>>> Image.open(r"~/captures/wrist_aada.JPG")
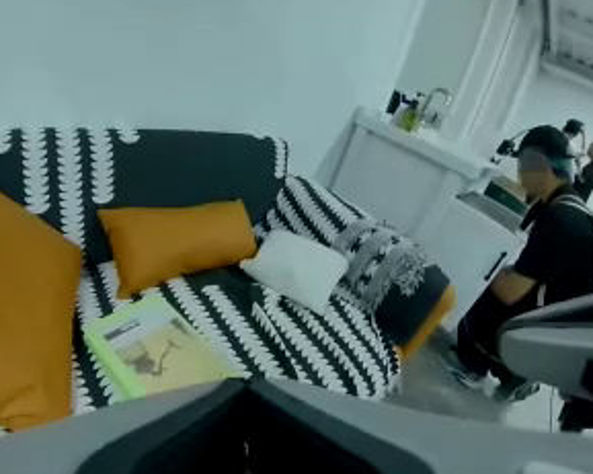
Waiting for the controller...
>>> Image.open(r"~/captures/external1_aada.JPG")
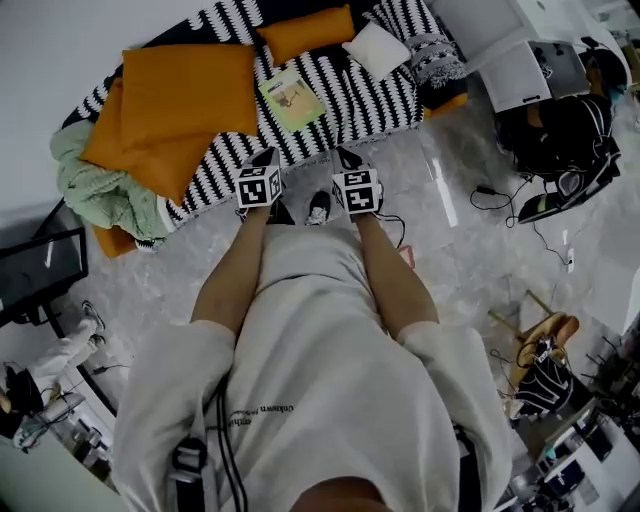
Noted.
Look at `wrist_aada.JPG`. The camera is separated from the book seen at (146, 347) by 45.2 cm.
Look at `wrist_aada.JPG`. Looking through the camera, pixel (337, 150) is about 126.8 cm away.
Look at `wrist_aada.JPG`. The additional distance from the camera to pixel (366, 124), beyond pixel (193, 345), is 71.7 cm.
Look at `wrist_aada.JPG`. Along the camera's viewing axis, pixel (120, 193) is 59.0 cm out.
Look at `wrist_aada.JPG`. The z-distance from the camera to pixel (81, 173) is 51.8 cm.
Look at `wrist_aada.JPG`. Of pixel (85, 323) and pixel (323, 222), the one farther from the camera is pixel (323, 222).
